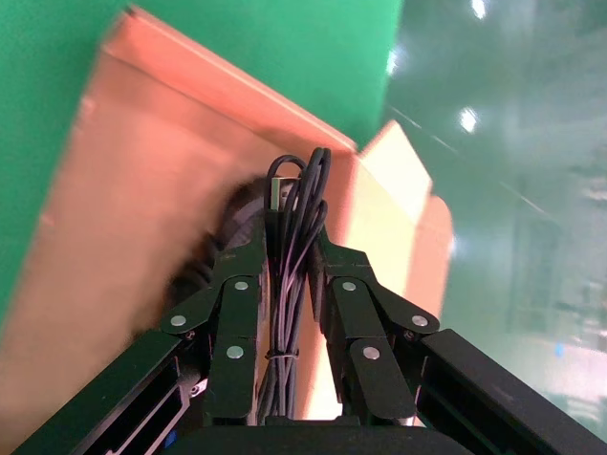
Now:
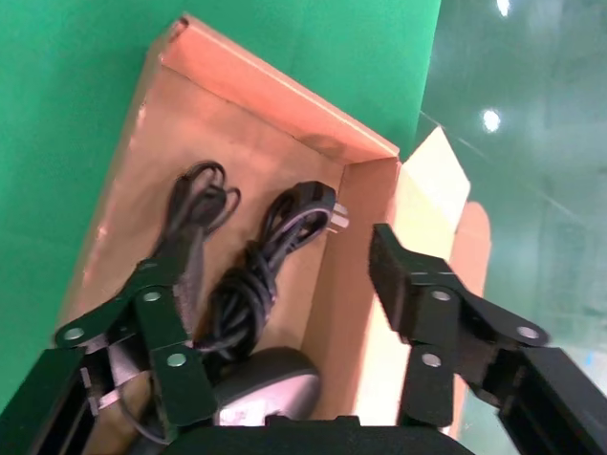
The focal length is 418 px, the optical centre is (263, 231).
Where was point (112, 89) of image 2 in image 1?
[61, 81]
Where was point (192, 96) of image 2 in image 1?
[145, 88]
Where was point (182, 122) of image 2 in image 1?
[134, 115]
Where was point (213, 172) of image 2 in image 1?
moved
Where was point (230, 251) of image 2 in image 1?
[187, 243]
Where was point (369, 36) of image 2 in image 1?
[329, 33]
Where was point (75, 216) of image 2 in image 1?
[23, 207]
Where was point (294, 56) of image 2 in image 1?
[252, 51]
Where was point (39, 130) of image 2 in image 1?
out of view
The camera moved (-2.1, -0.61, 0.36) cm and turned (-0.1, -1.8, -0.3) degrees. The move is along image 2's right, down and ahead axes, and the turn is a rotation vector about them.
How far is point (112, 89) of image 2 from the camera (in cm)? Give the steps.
Match in image 1: (61, 81)
Lens distortion: small
Without the rotation = (61, 81) rotated by (0.1, 1.8, 0.3) degrees = (78, 81)
Disparity in x = 78 - 112 = -34 px
Pixels from centre = 78 - 263 = -185 px
Depth = (focal length × move right - pixels from centre × move ahead) / disparity = (418 × (-2.1) - (-185) × 0.36) / (-34) = (-877.8 - (-66.6)) / (-34) = -811.2 / (-34) = 23.9 cm
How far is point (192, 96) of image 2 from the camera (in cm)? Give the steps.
Match in image 1: (145, 88)
Lens distortion: small
Without the rotation = (145, 88) rotated by (0.1, 1.8, 0.3) degrees = (160, 88)
Disparity in x = 160 - 192 = -32 px
Pixels from centre = 160 - 263 = -103 px
Depth = (focal length × move right - pixels from centre × move ahead) / disparity = (418 × (-2.1) - (-103) × 0.36) / (-32) = (-877.8 - (-37.08)) / (-32) = -840.72 / (-32) = 26.3 cm
